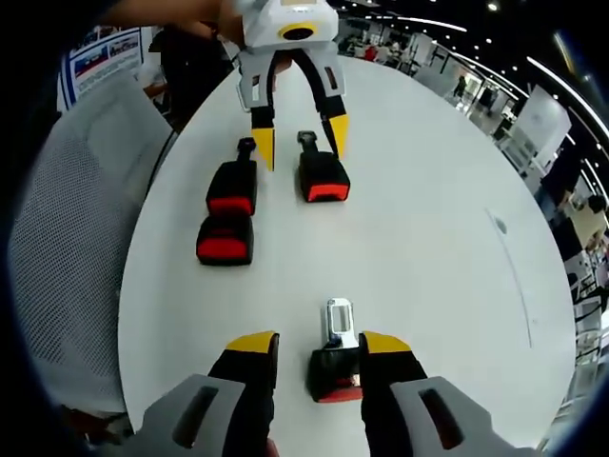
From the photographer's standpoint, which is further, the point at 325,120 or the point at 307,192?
the point at 307,192

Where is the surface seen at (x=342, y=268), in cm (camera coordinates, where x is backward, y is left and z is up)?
(-20.0, -3.2, -3.3)

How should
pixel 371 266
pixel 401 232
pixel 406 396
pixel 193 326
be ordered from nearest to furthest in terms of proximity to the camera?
pixel 406 396 → pixel 193 326 → pixel 371 266 → pixel 401 232

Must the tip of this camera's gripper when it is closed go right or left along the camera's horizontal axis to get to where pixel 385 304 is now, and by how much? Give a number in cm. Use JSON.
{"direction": "right", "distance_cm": 7.2}

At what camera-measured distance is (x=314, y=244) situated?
210 mm

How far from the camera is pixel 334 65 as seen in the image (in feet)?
0.49

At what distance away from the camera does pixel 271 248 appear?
20.1 cm

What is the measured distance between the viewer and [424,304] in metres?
0.19

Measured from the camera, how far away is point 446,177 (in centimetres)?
32.1

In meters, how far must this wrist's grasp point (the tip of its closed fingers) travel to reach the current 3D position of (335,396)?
0.06

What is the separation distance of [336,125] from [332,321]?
0.19 meters

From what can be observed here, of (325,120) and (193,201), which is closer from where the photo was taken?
(325,120)

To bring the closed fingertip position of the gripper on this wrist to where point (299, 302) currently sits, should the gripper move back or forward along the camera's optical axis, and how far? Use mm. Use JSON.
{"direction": "forward", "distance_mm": 52}

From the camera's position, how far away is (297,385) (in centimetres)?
13.9

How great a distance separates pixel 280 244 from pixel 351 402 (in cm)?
17.2

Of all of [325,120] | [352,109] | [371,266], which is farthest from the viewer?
[352,109]

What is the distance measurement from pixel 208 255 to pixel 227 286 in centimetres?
3.4

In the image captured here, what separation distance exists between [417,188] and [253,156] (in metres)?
0.25

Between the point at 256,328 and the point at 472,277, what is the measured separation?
28.2 cm

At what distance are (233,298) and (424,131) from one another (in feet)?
1.83

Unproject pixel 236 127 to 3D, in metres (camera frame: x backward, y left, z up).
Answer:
(-0.312, 0.135, 0.198)

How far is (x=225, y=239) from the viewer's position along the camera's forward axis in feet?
0.54

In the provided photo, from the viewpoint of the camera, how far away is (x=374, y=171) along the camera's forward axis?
0.28m

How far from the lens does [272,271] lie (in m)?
0.19

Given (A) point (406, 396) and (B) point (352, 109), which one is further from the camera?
(B) point (352, 109)

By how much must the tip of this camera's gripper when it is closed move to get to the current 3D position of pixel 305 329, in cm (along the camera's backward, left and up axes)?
(-4.0, 0.8, -2.1)

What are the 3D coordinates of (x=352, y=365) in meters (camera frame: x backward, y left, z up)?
(-0.127, -0.031, -0.096)
